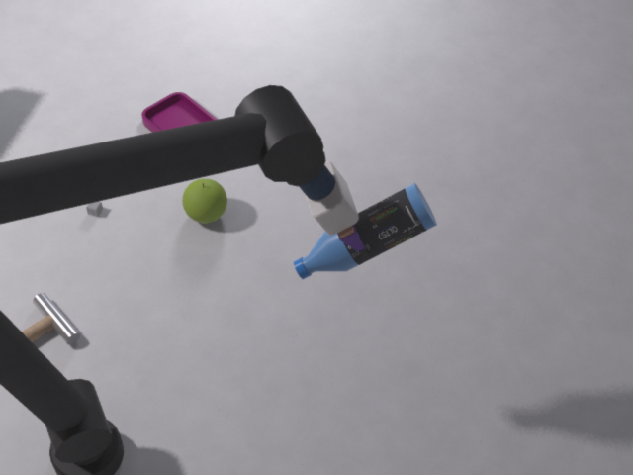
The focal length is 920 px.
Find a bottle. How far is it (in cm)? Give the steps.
Location: (373, 233)
Opposite edges: (296, 271), (427, 203)
Size in pixels = √((427 − 296)² + (271 − 203)²) = 148 px
Actual size ≈ 21.5 cm
Depth = focal length × actual size / size in pixels = 920 × 21.5 / 148 = 133.6 cm
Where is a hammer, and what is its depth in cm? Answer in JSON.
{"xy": [50, 322], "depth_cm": 156.6}
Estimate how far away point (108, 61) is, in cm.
202.3
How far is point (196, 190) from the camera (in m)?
1.691
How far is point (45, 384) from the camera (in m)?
1.204
